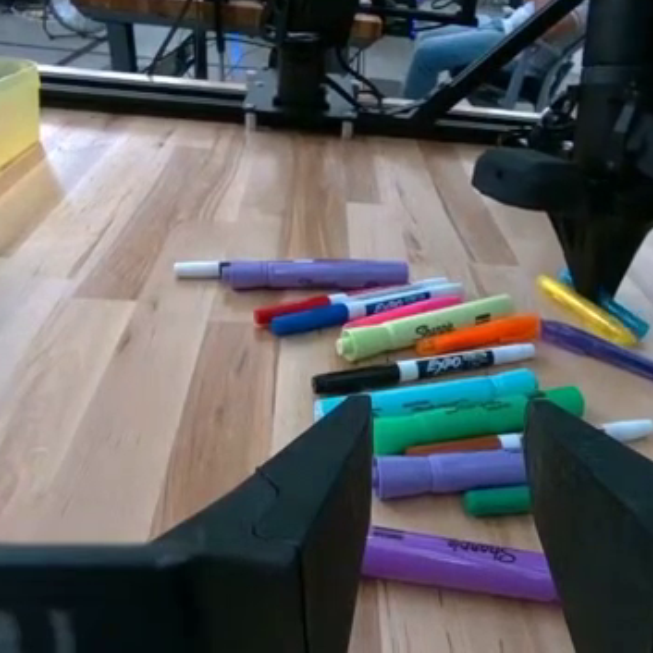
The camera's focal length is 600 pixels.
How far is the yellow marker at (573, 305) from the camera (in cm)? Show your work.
Real size ≈ 8.5 cm
Opposite edges: (536, 280), (633, 345)
Apparent size = √((633 − 536)² + (345 − 280)²) = 117 px
Depth = focal length × real size ÷ apparent size = 600 × 8.5 ÷ 117 = 43.6 cm
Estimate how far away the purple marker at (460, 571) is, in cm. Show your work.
Real size ≈ 1.8 cm
Opposite edges: (458, 588), (465, 541)
Apparent size = √((465 − 458)² + (588 − 541)²) = 48 px
Depth = focal length × real size ÷ apparent size = 600 × 1.8 ÷ 48 = 22.5 cm
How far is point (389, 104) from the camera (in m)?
0.747
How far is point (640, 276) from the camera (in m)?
0.488
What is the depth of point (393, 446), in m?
0.284
